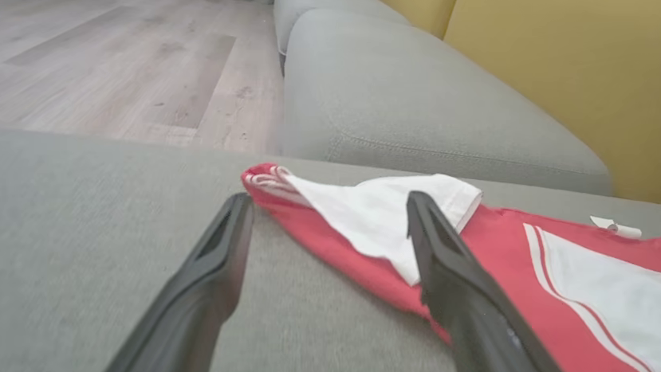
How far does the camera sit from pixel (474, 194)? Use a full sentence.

Relative to the camera, pixel (474, 194) sits at a depth of 31.0 cm.

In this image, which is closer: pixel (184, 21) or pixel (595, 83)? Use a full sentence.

Between pixel (184, 21) and pixel (595, 83), the one closer to the camera is pixel (595, 83).

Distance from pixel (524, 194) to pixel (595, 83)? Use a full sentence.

Between pixel (595, 83) and pixel (524, 194), the distance is 55.2 cm.

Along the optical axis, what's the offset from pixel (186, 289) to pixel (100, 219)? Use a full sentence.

Pixel (100, 219) is farther from the camera than pixel (186, 289) by 19.6 cm.

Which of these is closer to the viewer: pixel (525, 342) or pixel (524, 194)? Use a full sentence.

Between pixel (525, 342) and pixel (524, 194), the one that comes first in depth is pixel (525, 342).

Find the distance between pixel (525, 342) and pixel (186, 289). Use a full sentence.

Between pixel (525, 342) and pixel (186, 289), the distance is 6.0 cm.

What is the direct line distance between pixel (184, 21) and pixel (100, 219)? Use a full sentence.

The vector from pixel (184, 21) to pixel (100, 219) has a length of 231.5 cm.

